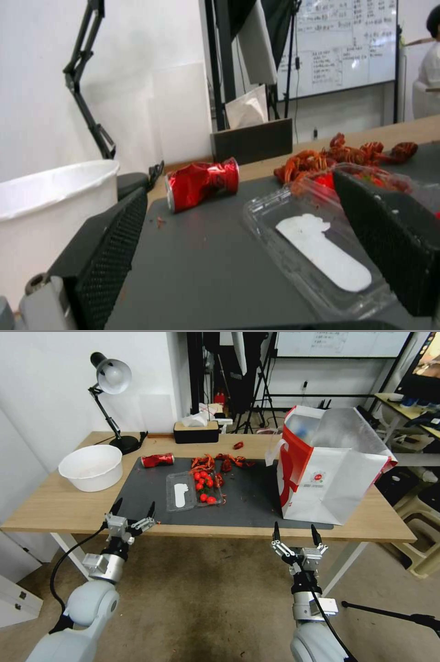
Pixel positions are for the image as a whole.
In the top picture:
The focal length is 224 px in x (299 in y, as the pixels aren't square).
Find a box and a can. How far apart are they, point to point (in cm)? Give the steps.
Box: at (317, 248), depth ≈ 25.3 cm
Can: at (201, 182), depth ≈ 41.1 cm
Offset in the image plane ≈ 15.2 cm
Depth offset = 41.1 - 25.3 = 15.8 cm
Straight-line distance = sqrt(offset in the image plane^2 + depth offset^2) = sqrt(15.2^2 + 15.8^2) = 21.9 cm
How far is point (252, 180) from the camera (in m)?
0.498
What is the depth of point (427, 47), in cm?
243.2
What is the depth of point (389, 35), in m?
2.490
